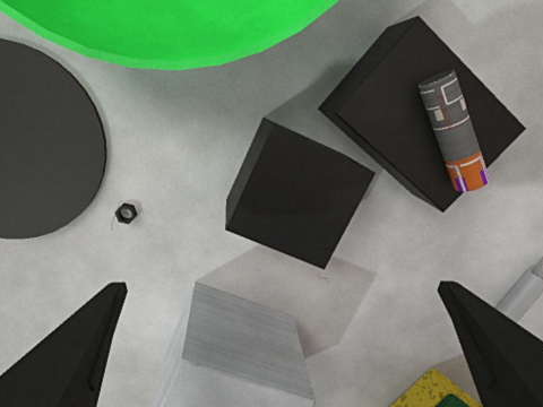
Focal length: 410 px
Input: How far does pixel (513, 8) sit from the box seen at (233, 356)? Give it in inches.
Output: 8.5 inches
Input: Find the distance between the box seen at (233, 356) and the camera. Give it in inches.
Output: 7.2 inches
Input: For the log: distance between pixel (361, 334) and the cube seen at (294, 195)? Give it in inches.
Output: 4.9 inches
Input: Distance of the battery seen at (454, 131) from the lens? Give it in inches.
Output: 6.7 inches
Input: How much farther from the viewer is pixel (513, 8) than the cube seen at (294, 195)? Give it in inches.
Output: 1.4 inches
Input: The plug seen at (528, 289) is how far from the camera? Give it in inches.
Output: 9.6 inches
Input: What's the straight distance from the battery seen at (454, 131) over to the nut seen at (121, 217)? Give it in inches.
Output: 6.5 inches
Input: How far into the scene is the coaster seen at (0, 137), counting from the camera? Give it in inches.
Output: 7.7 inches
